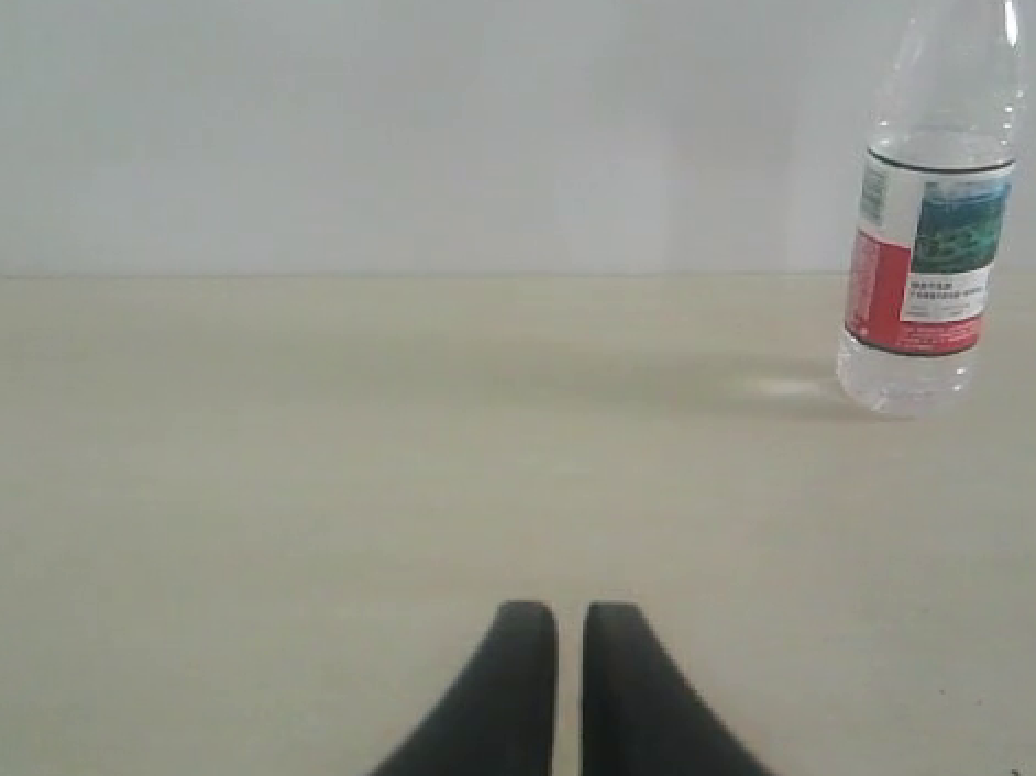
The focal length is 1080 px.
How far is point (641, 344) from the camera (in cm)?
60.2
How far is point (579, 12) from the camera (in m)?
0.589
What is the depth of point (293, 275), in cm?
68.0
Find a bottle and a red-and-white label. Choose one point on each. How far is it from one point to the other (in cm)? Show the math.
Bottle: at (938, 161), depth ~ 46.6 cm
Red-and-white label: at (929, 225), depth ~ 47.7 cm
Difference in the image plane ~ 2.5 cm
Depth difference = 47.7 - 46.6 = 1.1 cm
Distance = sqrt(difference in the image plane**2 + depth difference**2) = sqrt(2.5**2 + 1.1**2) = 2.7 cm
